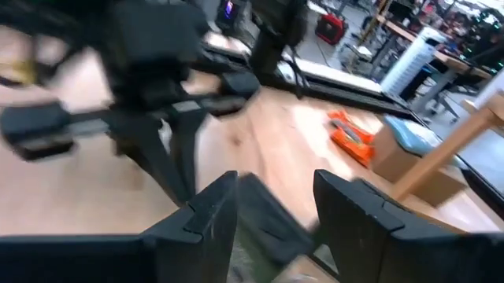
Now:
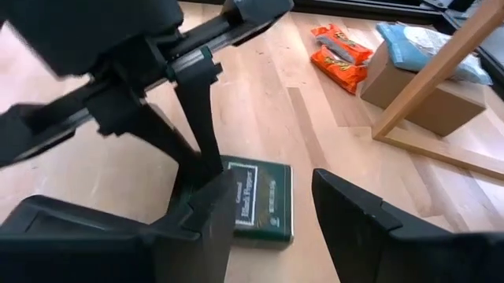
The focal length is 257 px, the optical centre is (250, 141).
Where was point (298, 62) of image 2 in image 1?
[322, 138]
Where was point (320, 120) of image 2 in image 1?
hidden
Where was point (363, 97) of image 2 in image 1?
[375, 171]
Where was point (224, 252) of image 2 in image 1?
on the gripper
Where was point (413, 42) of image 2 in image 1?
[414, 132]
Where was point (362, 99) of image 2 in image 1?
[374, 172]
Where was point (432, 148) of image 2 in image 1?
[431, 214]
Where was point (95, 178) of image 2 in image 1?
hidden
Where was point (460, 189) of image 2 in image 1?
hidden
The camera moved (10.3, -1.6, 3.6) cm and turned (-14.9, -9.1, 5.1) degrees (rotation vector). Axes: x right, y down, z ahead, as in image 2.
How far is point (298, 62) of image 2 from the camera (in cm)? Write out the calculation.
Same point in image 1: (322, 138)
Lens distortion: small
Without the rotation = (322, 138) rotated by (14.9, 9.1, -5.1) degrees = (369, 58)
Disparity in x = 369 − 298 = 71 px
Pixels from centre = 369 − 250 = 119 px
Depth = (focal length × move right − pixels from centre × move ahead) ÷ disparity = (257 × 10.3 − 119 × 3.6) ÷ 71 = (2647.1 − 428.4) ÷ 71 = 2218.7 ÷ 71 = 31.2 cm
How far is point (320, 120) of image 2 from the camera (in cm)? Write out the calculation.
Same point in image 1: hidden, so can't triangulate
Estimated depth ≈ 26.7 cm
